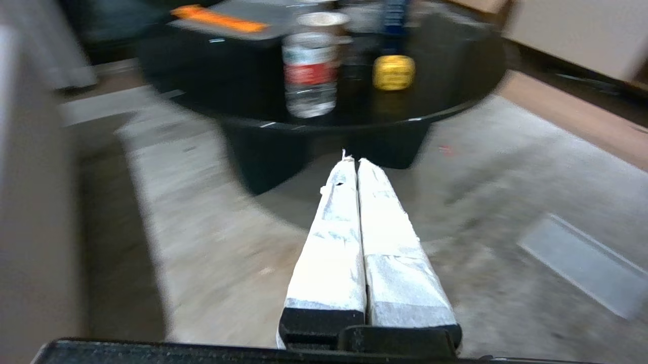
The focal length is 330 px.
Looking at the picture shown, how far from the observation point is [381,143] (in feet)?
3.481

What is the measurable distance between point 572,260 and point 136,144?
4.727ft

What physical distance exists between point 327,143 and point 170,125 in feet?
2.105

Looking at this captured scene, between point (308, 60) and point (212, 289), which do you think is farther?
point (212, 289)

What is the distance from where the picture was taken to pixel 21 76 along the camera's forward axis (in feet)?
2.548

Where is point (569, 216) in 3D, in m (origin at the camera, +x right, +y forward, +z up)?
(0.724, 0.957, -0.084)

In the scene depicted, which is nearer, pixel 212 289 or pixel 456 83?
pixel 456 83

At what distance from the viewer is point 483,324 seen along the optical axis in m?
0.739

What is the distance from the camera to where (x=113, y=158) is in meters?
1.162

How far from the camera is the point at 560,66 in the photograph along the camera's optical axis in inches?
64.99

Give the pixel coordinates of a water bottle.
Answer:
[310, 76]

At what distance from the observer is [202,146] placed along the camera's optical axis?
3.973ft

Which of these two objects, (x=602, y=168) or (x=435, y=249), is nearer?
(x=435, y=249)

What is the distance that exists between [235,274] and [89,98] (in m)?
1.211

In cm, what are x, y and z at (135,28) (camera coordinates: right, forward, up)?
(-96.3, 167.4, 82.2)

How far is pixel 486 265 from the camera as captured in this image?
845 mm

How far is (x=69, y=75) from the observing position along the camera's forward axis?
146.7cm

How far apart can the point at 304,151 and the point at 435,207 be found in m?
0.443
